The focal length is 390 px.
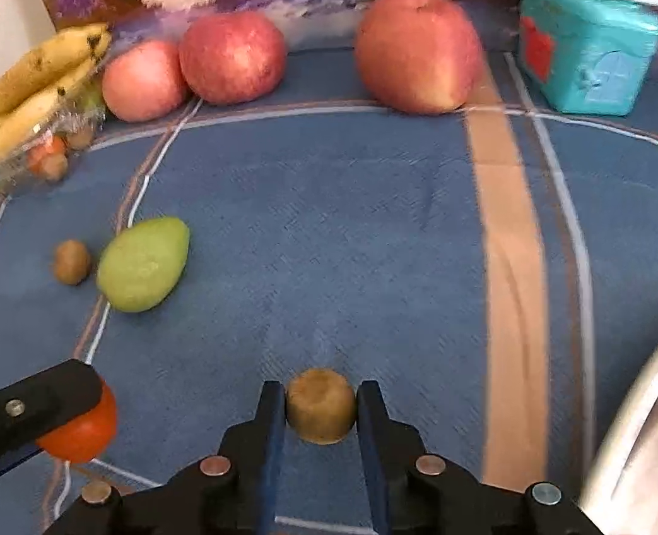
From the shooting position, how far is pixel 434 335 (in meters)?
0.147

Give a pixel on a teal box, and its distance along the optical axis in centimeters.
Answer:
(583, 48), 16.0 centimeters

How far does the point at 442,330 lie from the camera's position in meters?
0.147

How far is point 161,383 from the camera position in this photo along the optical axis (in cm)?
16.0

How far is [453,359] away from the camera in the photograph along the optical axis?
142 mm

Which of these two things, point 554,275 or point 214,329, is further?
point 214,329

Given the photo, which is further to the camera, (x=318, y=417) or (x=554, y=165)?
(x=554, y=165)

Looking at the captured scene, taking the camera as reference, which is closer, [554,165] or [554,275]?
[554,275]

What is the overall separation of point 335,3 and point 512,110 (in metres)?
0.153

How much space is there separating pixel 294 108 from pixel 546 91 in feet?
0.552

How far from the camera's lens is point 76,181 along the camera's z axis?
25.3cm

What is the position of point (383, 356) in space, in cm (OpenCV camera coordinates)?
(2.1, 3.5, 14.8)

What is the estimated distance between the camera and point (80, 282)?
20.1 centimetres

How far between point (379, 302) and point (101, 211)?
19.3cm

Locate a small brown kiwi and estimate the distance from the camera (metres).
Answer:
[321, 417], 0.109 metres

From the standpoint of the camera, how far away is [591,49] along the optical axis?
157 millimetres

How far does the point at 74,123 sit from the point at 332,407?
288 millimetres

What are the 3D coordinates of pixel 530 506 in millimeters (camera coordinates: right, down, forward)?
(42, 48, 60)

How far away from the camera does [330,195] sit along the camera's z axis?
7.50 inches
